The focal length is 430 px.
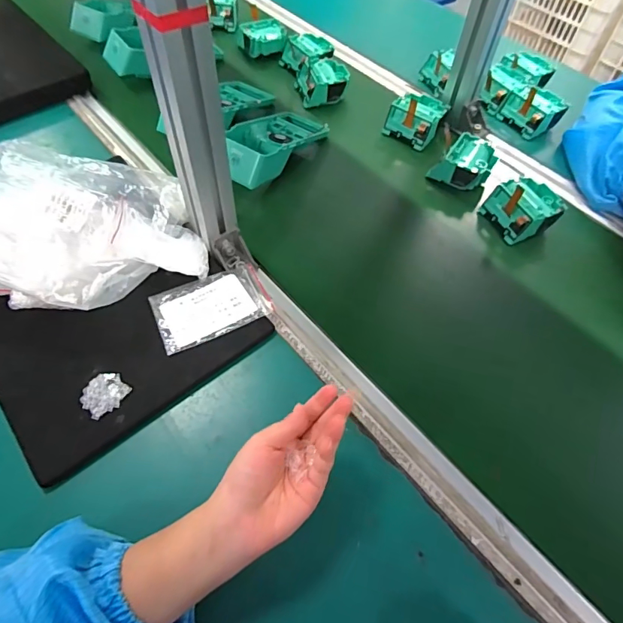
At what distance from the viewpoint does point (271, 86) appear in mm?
798

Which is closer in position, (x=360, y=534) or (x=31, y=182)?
(x=360, y=534)

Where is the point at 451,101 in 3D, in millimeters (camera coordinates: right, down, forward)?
(214, -323, 662)

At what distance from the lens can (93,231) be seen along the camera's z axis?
0.463m

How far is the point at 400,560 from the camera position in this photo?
0.350m

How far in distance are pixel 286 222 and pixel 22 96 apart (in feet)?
1.469

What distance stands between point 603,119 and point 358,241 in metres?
0.401

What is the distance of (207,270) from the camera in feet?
1.600

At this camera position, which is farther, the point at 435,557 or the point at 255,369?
the point at 255,369

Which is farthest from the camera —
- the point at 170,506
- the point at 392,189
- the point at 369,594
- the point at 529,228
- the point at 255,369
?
the point at 392,189

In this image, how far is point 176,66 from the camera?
337 millimetres

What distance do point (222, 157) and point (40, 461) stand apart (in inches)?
12.73

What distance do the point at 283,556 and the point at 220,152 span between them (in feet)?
1.195

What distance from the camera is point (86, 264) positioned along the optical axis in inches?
17.55

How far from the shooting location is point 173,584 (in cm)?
29.2

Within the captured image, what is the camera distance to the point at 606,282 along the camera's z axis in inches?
21.31

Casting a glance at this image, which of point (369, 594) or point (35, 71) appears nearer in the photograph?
point (369, 594)

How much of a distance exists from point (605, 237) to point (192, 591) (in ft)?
2.054

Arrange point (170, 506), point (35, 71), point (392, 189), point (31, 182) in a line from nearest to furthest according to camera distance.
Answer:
point (170, 506) → point (31, 182) → point (392, 189) → point (35, 71)

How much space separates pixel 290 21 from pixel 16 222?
0.708m

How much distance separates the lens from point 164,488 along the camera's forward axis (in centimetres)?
37.9

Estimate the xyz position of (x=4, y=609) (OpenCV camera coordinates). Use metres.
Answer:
(-0.182, 0.177, 0.260)

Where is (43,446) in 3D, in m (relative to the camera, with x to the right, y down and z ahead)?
(-0.241, 0.121, 0.393)
